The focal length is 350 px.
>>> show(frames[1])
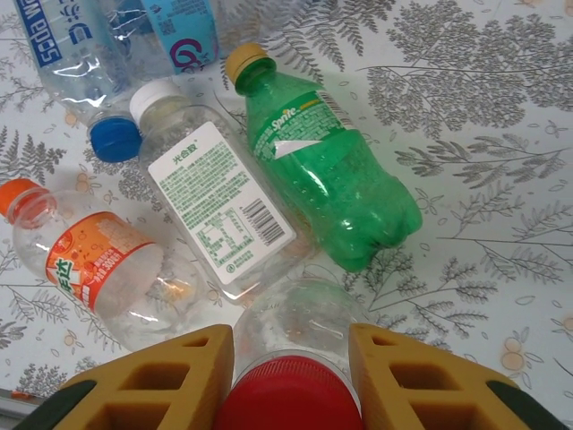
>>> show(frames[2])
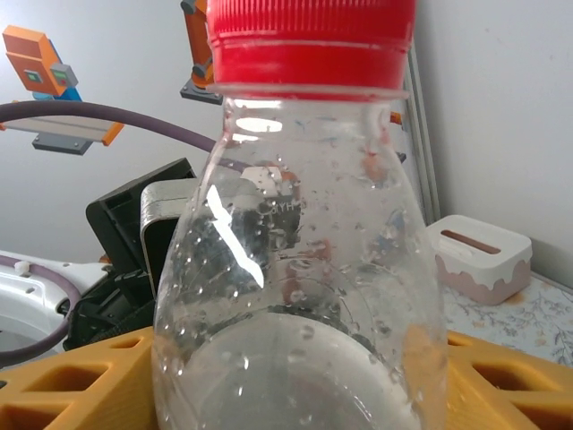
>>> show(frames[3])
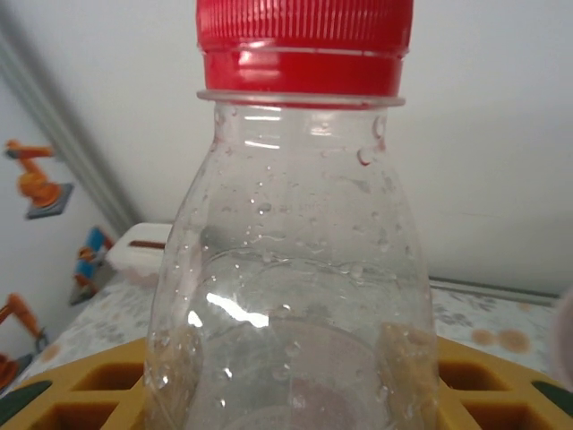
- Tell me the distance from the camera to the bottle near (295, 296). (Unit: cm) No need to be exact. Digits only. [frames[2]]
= 7
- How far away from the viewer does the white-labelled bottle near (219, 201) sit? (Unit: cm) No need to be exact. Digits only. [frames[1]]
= 22
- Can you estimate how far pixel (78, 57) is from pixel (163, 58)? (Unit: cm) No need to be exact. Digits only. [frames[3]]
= 22
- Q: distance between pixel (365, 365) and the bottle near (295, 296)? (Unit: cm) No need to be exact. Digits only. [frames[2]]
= 2
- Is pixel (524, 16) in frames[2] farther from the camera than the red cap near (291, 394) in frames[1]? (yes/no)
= Yes.
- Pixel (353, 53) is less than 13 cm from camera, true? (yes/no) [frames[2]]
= Yes.
